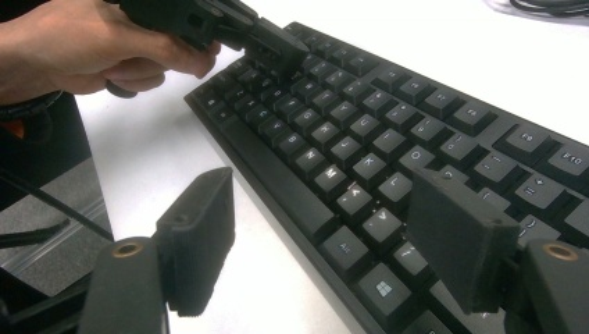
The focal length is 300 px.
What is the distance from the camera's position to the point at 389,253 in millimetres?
131

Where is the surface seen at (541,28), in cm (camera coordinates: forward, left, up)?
(21.6, -17.8, 10.0)

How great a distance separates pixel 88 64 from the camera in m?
0.208

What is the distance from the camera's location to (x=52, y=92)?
0.236 m

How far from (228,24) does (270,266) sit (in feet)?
0.500

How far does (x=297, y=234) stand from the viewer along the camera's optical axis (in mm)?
153

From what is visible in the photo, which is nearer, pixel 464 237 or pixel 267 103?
pixel 464 237

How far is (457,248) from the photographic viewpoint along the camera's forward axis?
74mm

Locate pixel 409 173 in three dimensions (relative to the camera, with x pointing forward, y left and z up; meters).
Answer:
(0.151, -0.058, -0.003)

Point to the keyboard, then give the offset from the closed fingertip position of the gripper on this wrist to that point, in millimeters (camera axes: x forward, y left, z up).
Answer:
(361, 131), offset (62, -30, 27)

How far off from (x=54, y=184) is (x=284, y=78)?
61.94 inches

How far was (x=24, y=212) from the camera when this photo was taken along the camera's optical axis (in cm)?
130.2

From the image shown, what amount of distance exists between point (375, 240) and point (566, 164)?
87 millimetres

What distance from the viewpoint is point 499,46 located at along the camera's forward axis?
0.712ft

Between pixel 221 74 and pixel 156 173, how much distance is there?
101mm

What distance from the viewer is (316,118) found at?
0.193 metres

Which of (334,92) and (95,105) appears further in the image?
(95,105)

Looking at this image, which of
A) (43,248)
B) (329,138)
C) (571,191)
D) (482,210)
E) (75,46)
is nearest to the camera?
(482,210)
